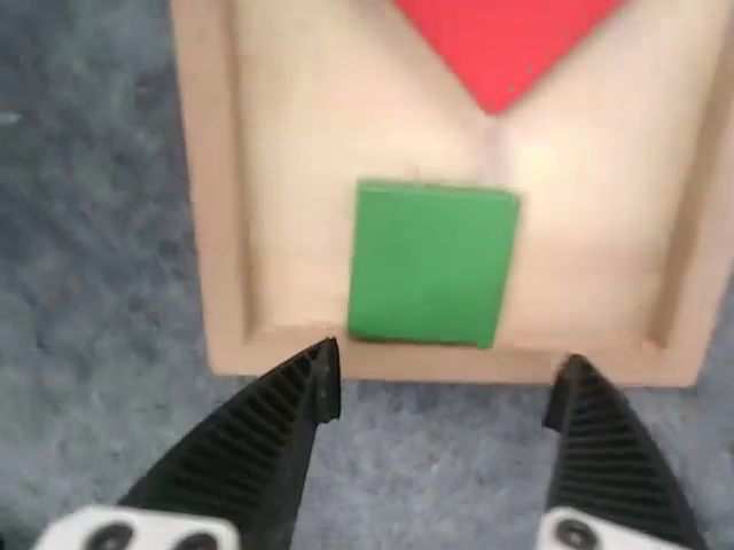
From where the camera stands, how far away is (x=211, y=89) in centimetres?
11.4

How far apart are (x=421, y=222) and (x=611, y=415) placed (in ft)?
0.183

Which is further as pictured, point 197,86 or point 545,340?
point 545,340

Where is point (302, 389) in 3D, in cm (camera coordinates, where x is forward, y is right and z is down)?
(10.9, -1.3, 2.5)

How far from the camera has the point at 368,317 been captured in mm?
131

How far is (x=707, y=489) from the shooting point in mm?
157

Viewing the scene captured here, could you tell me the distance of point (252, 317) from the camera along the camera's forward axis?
0.447ft

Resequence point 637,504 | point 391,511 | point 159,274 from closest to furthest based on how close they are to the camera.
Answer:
point 637,504, point 159,274, point 391,511

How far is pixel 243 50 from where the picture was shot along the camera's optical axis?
0.377 feet

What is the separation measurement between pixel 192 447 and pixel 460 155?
8.5 centimetres

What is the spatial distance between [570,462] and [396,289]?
5.5 centimetres

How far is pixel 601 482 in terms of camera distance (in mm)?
84

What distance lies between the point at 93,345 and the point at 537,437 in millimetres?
126

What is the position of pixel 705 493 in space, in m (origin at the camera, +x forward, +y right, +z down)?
(0.157, 0.104, 0.068)

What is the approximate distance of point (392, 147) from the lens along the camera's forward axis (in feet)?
0.400

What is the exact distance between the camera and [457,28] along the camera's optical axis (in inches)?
4.25

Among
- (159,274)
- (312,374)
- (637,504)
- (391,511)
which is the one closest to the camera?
(637,504)

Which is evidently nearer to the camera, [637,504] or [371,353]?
[637,504]

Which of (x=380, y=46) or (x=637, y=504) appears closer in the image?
(x=637, y=504)

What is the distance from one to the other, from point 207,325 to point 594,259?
3.94 inches

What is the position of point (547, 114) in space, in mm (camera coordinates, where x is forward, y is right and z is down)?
(120, 42, -36)

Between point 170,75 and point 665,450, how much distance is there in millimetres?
166

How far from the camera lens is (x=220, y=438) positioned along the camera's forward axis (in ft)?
0.301
